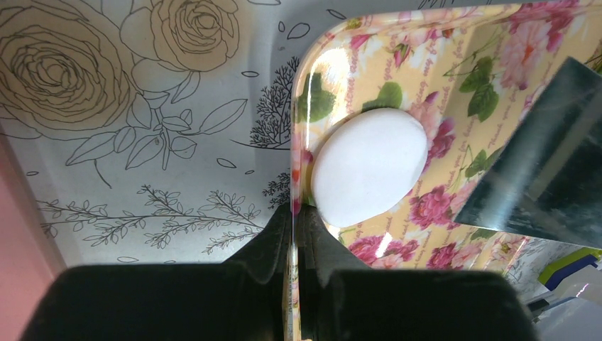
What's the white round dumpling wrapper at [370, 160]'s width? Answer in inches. My estimate is 2.4 in.
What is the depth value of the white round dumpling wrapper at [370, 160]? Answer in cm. I'd say 14.0 cm.
